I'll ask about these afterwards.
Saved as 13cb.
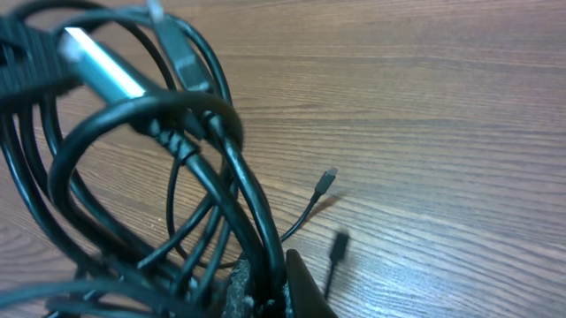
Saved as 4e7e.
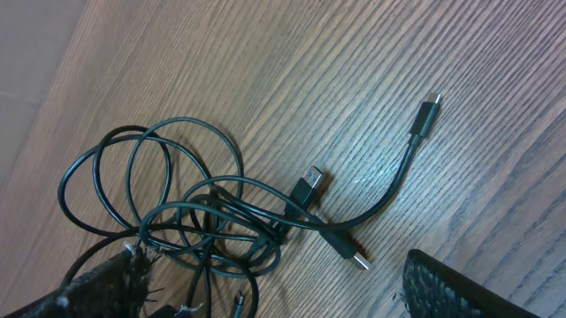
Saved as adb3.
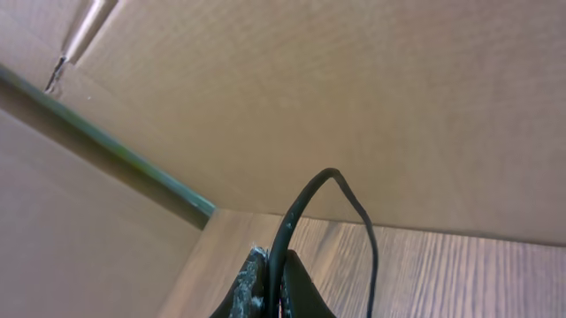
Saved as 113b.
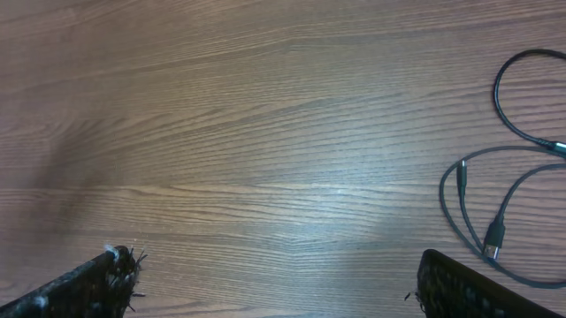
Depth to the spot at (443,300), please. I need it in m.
around 0.082 m

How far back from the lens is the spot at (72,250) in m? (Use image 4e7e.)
around 0.379 m

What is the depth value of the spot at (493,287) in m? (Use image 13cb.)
around 0.226 m

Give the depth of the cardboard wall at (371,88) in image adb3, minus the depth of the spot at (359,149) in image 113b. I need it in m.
-0.154 m

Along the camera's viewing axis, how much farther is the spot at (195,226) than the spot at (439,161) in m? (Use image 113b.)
around 0.071 m

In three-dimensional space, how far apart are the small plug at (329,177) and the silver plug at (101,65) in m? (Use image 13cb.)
around 0.251 m

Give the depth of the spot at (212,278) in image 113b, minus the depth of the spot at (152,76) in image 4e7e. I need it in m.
0.070 m

